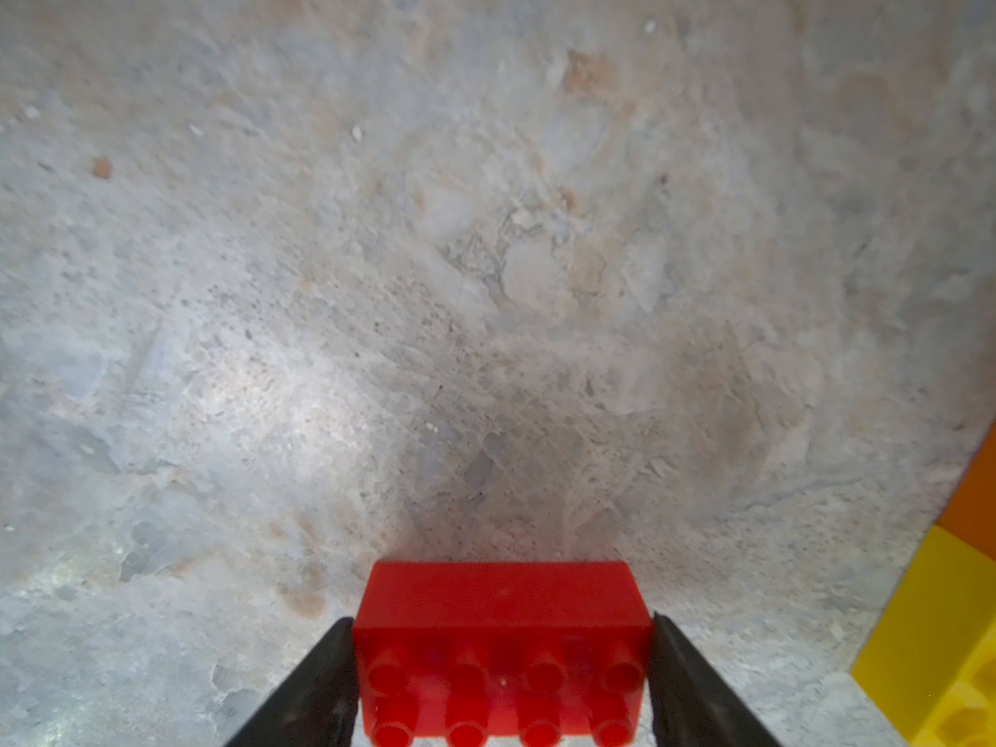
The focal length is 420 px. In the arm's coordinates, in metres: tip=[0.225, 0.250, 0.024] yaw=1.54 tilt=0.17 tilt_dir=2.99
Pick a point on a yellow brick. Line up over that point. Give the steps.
Yellow brick: pixel (952, 647)
Where the gripper would land: (501, 632)
Gap right in the image ≈ 0.103 m
Gap up in the image ≈ -0.003 m
Image right, in the arm's axes = (cos(yaw), sin(yaw)) = (cos(1.54), sin(1.54)) = (0.031, 1.000)
Image up, in the arm's axes = (-sin(yaw), cos(yaw)) = (-1.000, 0.031)
Move = gap right * image right + gap up * image up = 0.103 * (0.031, 1.000) + (-0.003) * (-1.000, 0.031) = (0.006, 0.103) m
New position = tip + move = (0.225, 0.250) + (0.006, 0.103) = (0.231, 0.353) m
Distance to move = sqrt(0.006^2 + 0.103^2) = 0.103 m
Lined up already (within 0.02 m)? 0.103 >= 0.02, so no
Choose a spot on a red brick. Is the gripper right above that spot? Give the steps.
Red brick: pixel (500, 597)
Where the gripper would land: (501, 632)
Gap right in the image ≈ 0.000 m
Gap up in the image ≈ 0.009 m
Image right, in the arm's axes = (cos(yaw), sin(yaw)) = (cos(1.54), sin(1.54)) = (0.031, 1.000)
Image up, in the arm's axes = (-sin(yaw), cos(yaw)) = (-1.000, 0.031)
Move = gap right * image right + gap up * image up = 0.000 * (0.031, 1.000) + 0.009 * (-1.000, 0.031) = (-0.009, 0.000) m
New position = tip + move = (0.225, 0.250) + (-0.009, 0.000) = (0.216, 0.250) m
Distance to move = sqrt((-0.009)^2 + 0.000^2) = 0.009 m
Lined up (within 0.02 m)? 0.009 < 0.02, so yes
